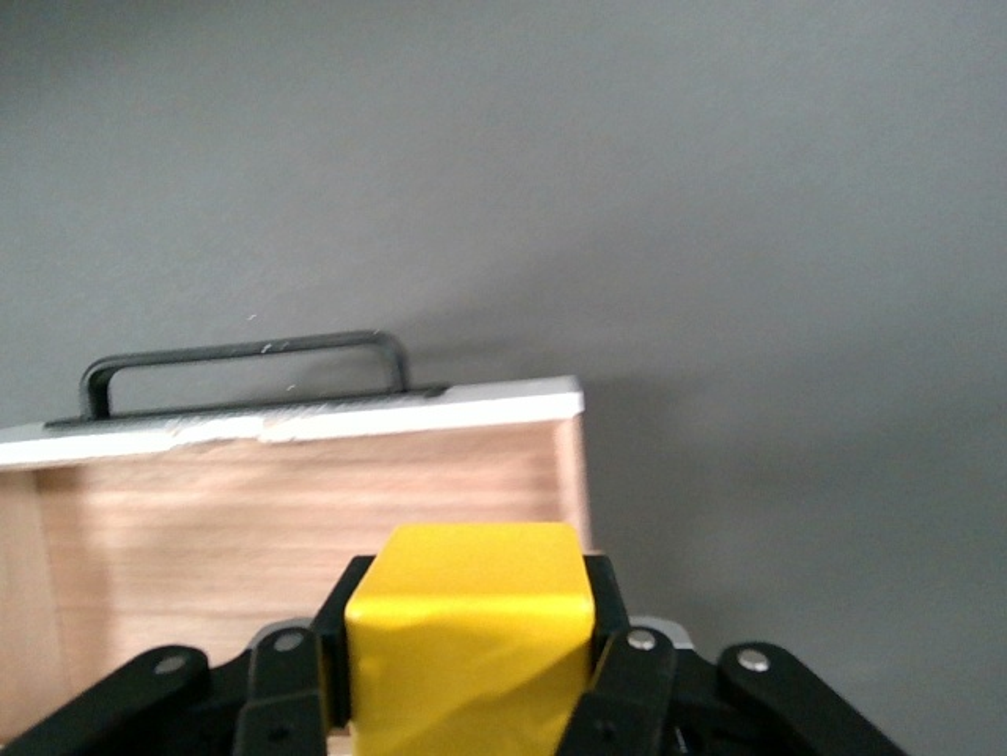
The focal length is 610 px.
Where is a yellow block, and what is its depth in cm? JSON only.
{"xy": [469, 618], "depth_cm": 11.4}
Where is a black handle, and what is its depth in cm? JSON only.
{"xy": [96, 402], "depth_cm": 31.0}
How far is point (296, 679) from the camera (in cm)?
10.3
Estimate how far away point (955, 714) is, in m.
0.46
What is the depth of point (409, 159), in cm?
41.9
